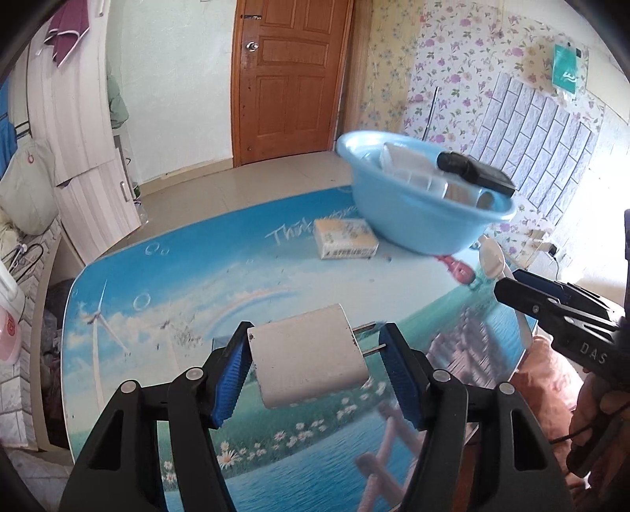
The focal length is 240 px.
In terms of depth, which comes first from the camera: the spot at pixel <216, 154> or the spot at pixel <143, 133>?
spot at pixel <143, 133>
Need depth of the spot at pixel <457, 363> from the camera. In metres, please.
0.18
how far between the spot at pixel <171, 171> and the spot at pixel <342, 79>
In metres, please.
1.45
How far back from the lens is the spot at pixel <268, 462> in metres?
0.12
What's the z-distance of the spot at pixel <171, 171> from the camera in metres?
1.31
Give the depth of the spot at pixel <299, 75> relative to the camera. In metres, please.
1.33
